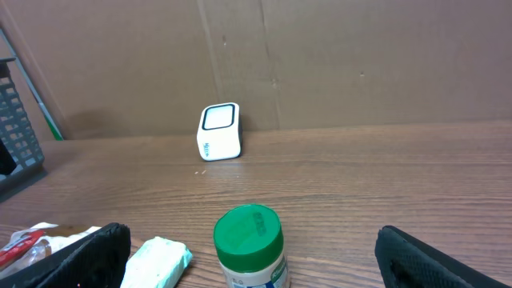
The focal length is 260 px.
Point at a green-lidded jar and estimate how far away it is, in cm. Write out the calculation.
Pixel: (248, 231)
Edge pixels: (218, 253), (283, 243)
Apparent span = sqrt((283 - 218)^2 + (253 - 243)^2) = 66 px
Actual span ≈ 6.0 cm
Distance = focal length * actual span / apparent span = 260 * 6.0 / 66 = 23.6 cm
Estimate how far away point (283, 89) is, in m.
0.605
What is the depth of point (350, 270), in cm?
27.6
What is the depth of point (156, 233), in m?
0.384
